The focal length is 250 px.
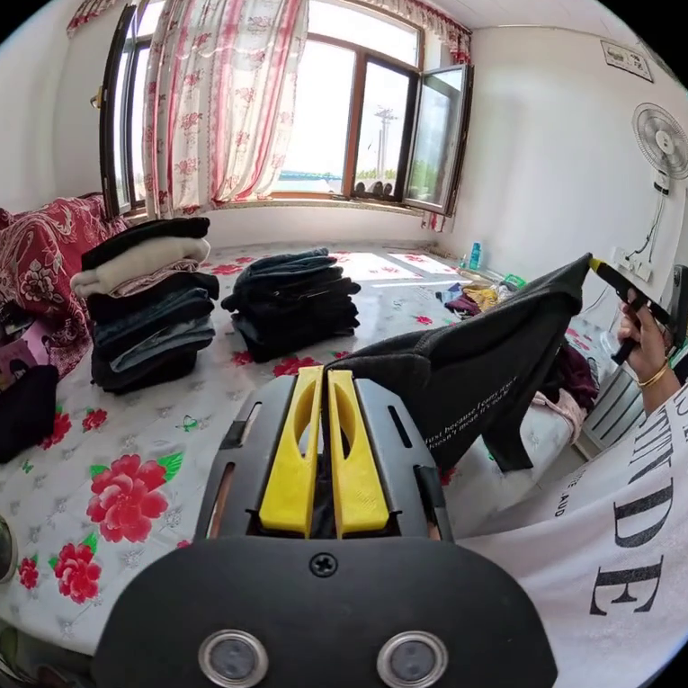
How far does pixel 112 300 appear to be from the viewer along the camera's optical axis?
474mm

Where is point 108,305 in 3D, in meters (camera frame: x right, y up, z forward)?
(-0.595, 0.116, 0.470)

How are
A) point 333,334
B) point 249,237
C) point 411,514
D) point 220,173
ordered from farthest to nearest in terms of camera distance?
point 249,237 > point 220,173 > point 333,334 > point 411,514

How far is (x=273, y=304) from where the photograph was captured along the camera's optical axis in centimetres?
75.1

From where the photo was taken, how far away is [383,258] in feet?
6.71

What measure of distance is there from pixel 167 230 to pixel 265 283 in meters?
0.33

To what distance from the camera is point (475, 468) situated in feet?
1.70

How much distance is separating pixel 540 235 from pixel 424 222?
46.70 inches

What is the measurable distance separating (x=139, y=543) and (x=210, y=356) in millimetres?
600

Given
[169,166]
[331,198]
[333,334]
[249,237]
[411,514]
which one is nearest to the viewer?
[411,514]

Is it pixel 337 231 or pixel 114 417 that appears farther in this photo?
pixel 337 231

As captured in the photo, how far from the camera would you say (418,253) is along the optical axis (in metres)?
2.47

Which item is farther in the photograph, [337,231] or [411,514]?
[337,231]

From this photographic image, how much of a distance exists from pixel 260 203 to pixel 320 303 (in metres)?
1.37

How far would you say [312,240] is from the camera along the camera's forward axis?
2089 mm

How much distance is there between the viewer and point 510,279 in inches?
78.13

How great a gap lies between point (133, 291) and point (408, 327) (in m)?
0.99

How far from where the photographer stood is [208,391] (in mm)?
642

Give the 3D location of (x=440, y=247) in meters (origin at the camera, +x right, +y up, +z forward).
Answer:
(1.079, 1.091, 2.649)

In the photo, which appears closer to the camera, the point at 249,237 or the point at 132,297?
the point at 132,297

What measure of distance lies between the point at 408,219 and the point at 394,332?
189.6cm

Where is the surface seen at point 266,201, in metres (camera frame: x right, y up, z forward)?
(-0.565, 1.090, 1.703)

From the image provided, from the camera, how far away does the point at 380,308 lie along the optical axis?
47.97 inches
